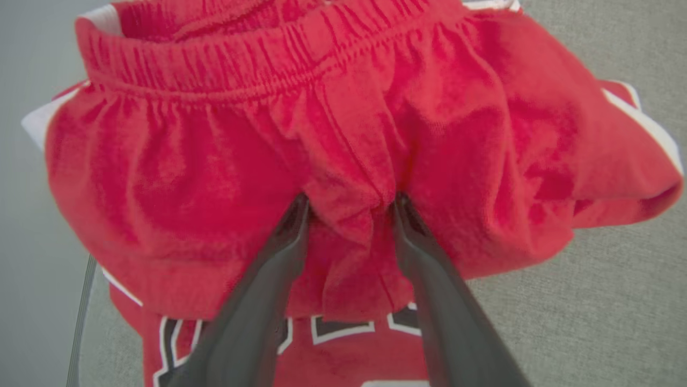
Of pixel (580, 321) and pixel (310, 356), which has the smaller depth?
pixel (310, 356)
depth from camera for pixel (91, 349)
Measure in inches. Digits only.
6.5
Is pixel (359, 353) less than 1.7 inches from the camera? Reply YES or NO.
NO
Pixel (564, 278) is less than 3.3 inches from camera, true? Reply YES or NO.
NO
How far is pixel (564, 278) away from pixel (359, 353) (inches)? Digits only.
4.8
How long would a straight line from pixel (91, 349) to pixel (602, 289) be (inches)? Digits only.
12.6
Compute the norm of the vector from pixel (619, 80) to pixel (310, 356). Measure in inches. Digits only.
9.1
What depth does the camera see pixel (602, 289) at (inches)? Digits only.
5.3
